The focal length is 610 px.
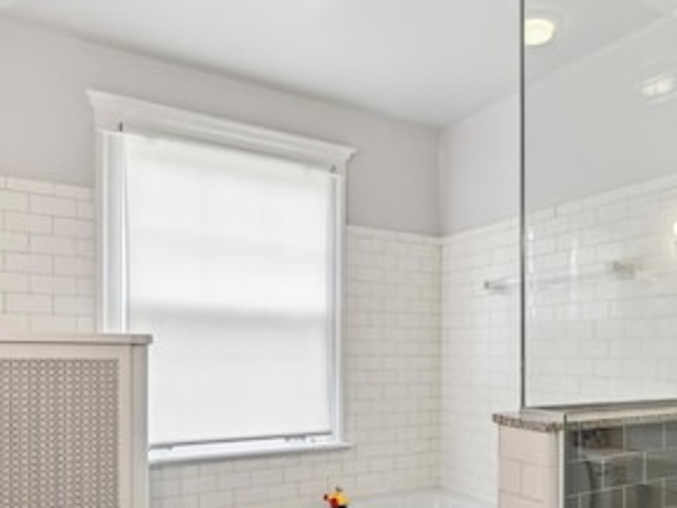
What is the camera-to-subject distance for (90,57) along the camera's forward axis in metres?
3.19

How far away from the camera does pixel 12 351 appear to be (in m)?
2.49

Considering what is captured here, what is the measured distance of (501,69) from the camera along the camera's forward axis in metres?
3.12

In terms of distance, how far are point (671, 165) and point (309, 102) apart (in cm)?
224

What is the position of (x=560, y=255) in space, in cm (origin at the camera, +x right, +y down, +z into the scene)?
(68, 0, 178)

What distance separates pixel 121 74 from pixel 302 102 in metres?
0.87

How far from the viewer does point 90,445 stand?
2.48 m

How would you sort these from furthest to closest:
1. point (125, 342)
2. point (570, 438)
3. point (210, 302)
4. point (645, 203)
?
point (210, 302) → point (125, 342) → point (645, 203) → point (570, 438)

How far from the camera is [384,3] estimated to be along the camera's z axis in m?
2.67

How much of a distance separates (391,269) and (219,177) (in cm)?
104

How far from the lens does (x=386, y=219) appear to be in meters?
3.68

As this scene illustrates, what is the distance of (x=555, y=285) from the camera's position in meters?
1.74

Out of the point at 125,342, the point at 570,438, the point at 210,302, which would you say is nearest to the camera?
the point at 570,438

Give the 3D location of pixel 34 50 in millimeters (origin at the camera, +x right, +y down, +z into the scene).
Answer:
(-1252, -831, 3103)

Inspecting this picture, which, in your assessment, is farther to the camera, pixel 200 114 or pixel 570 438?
pixel 200 114

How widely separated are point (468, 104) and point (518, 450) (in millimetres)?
2523

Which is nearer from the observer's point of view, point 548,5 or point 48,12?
point 548,5

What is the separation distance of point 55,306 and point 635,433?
2507 mm

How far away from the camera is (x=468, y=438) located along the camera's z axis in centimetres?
331

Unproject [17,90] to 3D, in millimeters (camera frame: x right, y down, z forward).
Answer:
(-1310, -652, 3054)

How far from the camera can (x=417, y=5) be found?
8.74 ft

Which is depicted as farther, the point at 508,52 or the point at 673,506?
the point at 508,52

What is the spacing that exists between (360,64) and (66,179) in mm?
1443
